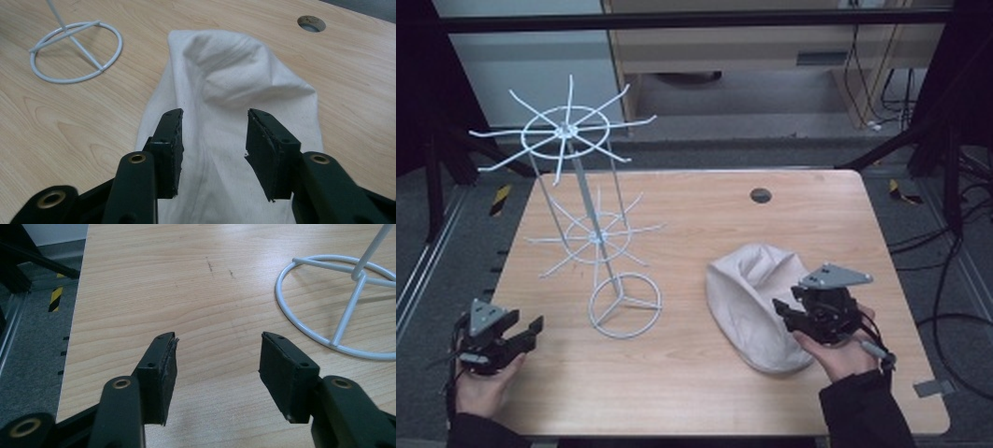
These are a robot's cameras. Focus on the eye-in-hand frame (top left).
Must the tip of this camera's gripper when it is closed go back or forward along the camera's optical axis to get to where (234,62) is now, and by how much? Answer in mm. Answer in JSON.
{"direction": "forward", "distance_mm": 90}

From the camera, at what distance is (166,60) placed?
0.310m

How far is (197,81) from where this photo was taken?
0.195 m

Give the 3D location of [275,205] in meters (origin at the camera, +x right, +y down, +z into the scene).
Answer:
(0.073, 0.089, 0.190)

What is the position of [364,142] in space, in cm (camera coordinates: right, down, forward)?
(20.0, 3.7, 24.2)

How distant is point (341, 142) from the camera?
0.241 m

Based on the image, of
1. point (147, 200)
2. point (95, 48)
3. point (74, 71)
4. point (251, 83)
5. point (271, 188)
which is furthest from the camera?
point (95, 48)

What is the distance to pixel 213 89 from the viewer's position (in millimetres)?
205

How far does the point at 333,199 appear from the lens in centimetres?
5.0

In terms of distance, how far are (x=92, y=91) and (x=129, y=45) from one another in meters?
0.099

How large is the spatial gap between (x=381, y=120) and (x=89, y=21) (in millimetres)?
470

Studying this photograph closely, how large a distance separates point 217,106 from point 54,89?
22.8cm

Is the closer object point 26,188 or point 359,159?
point 26,188

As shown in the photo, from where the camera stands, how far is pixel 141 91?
0.277 meters

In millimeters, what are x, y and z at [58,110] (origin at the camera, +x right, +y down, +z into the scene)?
(-179, -2, 260)

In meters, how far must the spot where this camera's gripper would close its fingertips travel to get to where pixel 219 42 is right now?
0.107

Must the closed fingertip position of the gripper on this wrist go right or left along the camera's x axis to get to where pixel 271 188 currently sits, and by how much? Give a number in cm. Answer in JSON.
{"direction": "right", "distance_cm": 1.8}

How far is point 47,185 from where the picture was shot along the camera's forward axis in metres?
0.211

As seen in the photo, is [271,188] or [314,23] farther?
[314,23]

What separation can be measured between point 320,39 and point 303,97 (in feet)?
0.589

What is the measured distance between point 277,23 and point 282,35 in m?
0.034

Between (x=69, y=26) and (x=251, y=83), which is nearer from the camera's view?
(x=251, y=83)

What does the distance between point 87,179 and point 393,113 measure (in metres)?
0.385

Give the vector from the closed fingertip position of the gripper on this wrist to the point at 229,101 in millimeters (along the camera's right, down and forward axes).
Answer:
(25, -18, 101)

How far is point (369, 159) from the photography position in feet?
0.757

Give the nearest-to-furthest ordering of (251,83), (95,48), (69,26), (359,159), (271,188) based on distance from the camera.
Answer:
(271,188), (251,83), (359,159), (95,48), (69,26)

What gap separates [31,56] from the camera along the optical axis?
306 mm
